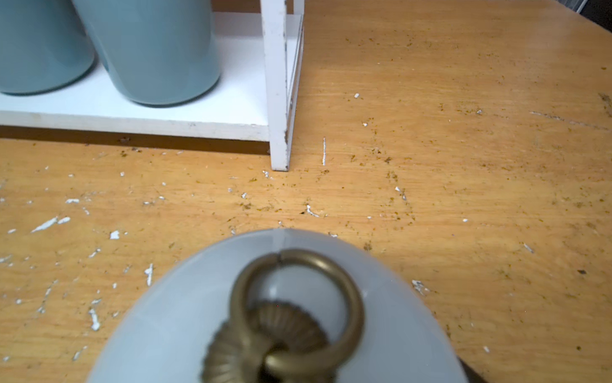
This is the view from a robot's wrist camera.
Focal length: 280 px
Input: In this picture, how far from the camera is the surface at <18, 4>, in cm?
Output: about 16cm
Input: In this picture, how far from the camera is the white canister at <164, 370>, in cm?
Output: about 5cm
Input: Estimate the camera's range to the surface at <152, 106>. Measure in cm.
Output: about 19cm
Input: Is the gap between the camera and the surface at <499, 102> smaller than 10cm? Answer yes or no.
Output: no
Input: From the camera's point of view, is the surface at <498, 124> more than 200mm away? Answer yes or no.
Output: yes
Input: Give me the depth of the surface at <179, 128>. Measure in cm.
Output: about 19cm
